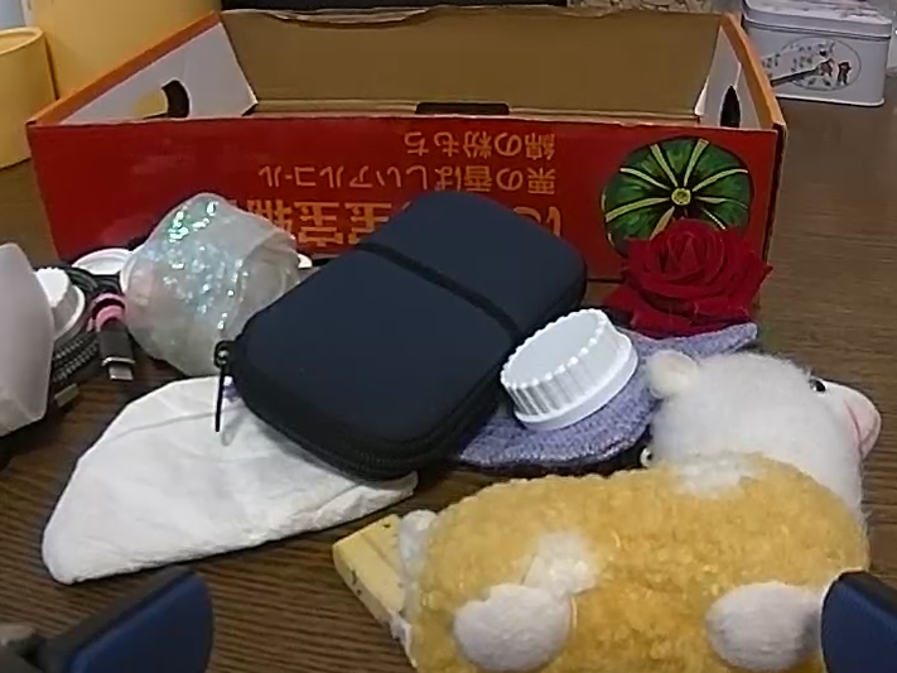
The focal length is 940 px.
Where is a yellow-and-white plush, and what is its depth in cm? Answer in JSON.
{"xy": [661, 592], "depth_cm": 17.7}
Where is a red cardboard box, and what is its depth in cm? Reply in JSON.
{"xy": [661, 142], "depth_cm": 34.6}
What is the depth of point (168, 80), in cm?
49.0
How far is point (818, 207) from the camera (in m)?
0.46
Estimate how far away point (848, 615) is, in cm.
12.0
